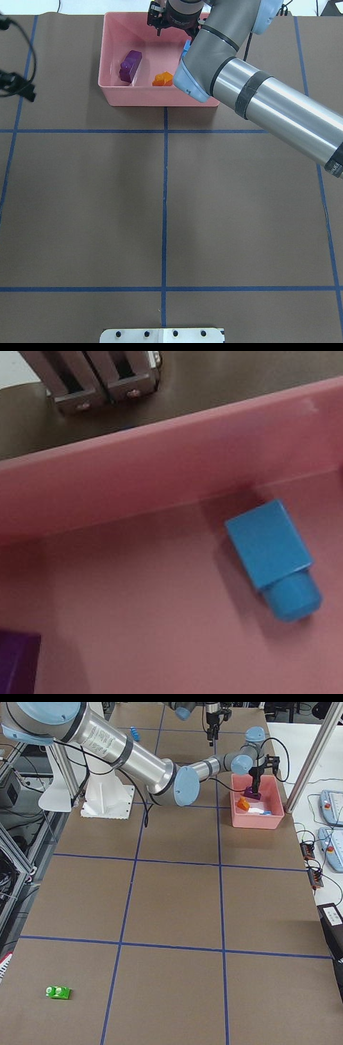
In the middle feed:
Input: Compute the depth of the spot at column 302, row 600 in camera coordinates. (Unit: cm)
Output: The depth is 26.5 centimeters.
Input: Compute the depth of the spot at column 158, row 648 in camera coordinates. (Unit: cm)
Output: The spot at column 158, row 648 sits about 29.7 centimeters away.
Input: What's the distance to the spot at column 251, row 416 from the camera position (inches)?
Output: Depth: 8.6 inches.
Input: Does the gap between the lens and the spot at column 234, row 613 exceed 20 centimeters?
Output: Yes.
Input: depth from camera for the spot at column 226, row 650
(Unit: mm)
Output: Looks like 292 millimeters.
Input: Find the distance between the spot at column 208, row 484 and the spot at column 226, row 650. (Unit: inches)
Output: It's about 3.6 inches.
